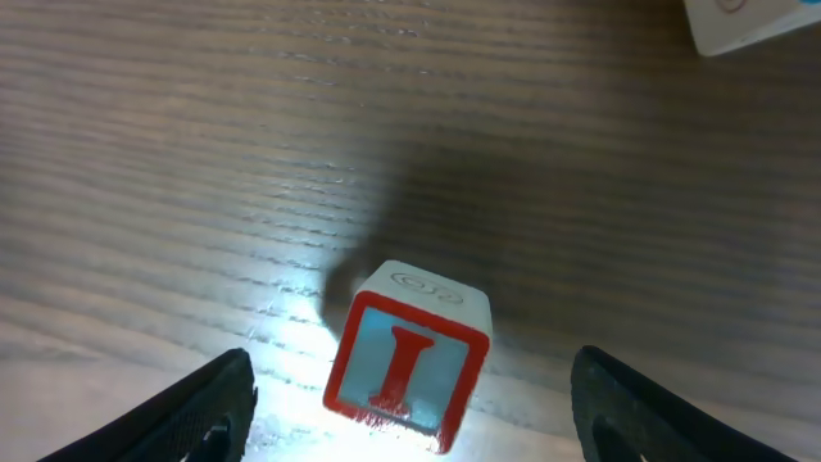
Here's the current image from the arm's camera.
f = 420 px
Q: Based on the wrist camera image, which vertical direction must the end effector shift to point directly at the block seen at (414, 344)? Up.
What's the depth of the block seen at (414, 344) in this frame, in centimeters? 8.5 cm.
